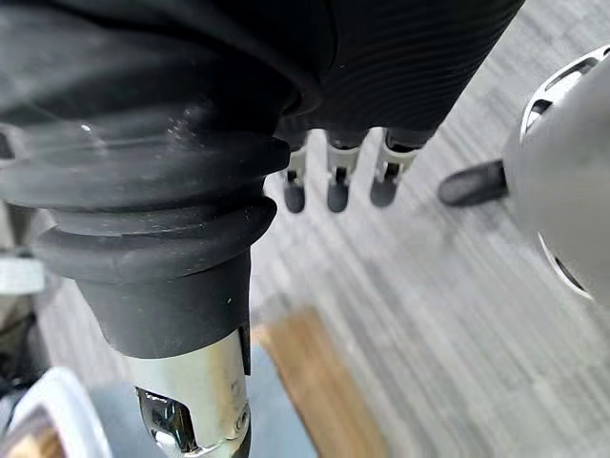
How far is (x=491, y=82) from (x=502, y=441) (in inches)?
24.83

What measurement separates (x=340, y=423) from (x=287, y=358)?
16.9cm

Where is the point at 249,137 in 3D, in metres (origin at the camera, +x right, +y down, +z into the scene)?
(-0.010, -0.020, 0.057)

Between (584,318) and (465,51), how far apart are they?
568mm

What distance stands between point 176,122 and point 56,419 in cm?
37.4

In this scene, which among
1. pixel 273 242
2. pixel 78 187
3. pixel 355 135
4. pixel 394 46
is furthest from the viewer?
pixel 273 242

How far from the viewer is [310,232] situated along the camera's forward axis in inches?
26.33

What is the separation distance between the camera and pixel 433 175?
55.1 cm

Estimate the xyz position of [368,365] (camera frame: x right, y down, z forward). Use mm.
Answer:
(149, 263, 615)

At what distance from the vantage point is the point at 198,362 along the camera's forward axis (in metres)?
0.067

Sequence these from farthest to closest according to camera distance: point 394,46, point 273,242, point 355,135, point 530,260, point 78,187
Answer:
point 273,242 > point 530,260 > point 355,135 > point 394,46 > point 78,187

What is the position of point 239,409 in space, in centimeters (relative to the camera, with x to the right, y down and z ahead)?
(-1.8, 5.1, 8.8)

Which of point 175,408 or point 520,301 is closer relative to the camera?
point 175,408

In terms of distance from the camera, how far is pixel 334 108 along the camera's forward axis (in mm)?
101

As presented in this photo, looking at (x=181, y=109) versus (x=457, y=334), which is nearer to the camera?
(x=181, y=109)

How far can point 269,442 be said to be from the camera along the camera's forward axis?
1.447ft

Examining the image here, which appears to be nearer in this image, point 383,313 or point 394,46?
point 394,46

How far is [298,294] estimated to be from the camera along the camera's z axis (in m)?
0.690

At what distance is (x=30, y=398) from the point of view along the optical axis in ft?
1.055

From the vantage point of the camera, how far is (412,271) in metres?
0.570

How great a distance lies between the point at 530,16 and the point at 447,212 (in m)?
0.353

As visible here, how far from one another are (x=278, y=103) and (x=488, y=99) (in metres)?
0.597

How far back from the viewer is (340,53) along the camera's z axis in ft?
0.248
